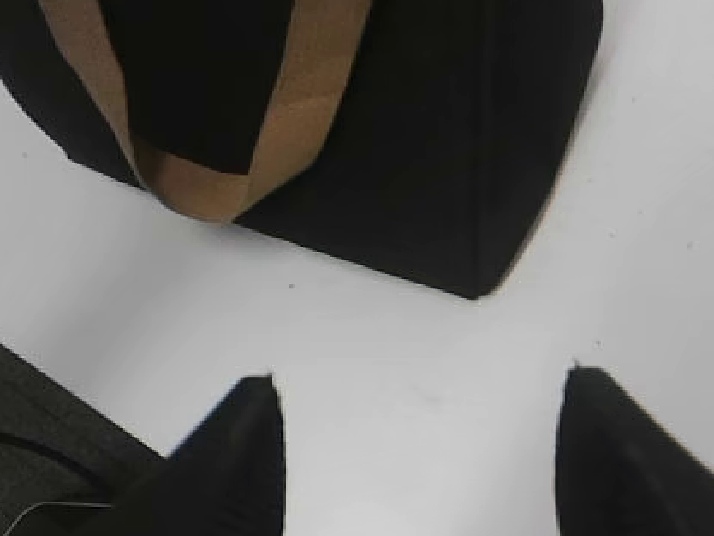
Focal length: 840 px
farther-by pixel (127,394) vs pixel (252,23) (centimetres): 12.1
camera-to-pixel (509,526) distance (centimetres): 38.0
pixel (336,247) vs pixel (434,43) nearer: pixel (434,43)
